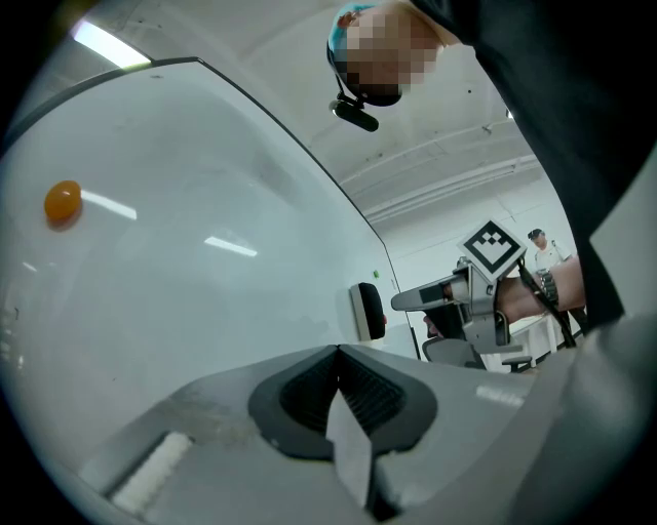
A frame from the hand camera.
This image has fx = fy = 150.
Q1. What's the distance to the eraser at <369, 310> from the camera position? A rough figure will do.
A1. 1 foot.

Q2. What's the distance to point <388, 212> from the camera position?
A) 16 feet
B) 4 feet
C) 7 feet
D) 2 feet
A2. C)

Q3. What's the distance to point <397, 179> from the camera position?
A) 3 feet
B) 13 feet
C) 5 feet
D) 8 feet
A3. D)

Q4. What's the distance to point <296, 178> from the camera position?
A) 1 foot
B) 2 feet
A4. A)

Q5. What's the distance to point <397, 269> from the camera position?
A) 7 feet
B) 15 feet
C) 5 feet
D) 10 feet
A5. A)

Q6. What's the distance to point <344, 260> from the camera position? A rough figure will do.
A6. 1 foot.

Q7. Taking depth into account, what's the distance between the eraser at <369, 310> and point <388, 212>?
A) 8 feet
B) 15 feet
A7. A)

